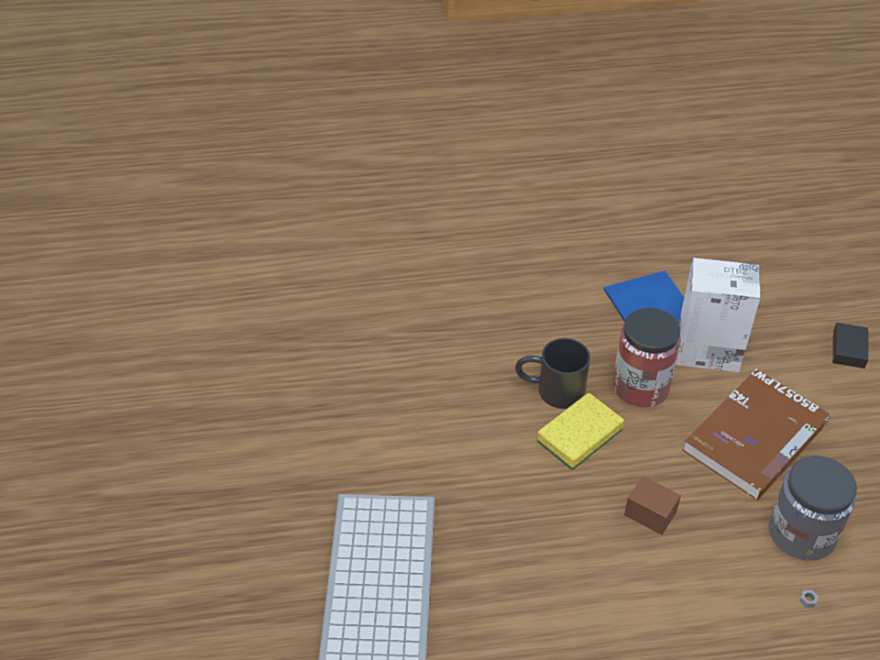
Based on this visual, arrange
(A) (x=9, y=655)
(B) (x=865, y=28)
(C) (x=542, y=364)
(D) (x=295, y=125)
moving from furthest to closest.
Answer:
(B) (x=865, y=28)
(D) (x=295, y=125)
(C) (x=542, y=364)
(A) (x=9, y=655)

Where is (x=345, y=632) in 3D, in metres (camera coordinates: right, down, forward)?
(-0.117, 0.373, 1.437)

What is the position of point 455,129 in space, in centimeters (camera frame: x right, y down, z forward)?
(2.8, -36.8, 214.4)

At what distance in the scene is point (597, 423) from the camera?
1647 mm

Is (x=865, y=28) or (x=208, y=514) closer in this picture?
(x=208, y=514)

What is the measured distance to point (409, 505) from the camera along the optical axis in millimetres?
1564

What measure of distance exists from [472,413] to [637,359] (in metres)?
0.250

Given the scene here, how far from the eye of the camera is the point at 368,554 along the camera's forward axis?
1.513m

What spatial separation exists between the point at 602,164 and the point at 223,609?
3.430ft

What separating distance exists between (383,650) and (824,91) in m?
1.413

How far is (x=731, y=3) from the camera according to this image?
2433 millimetres

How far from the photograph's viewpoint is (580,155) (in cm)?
209.3

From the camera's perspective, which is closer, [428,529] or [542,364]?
[428,529]

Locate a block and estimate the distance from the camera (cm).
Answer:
(652,505), 153.5 cm

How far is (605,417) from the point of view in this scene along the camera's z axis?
1.654 meters

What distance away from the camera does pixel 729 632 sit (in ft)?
4.774

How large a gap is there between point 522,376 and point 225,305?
491 millimetres

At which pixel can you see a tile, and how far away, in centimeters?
(646, 295), 184.5 centimeters

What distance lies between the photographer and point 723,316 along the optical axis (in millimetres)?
1665
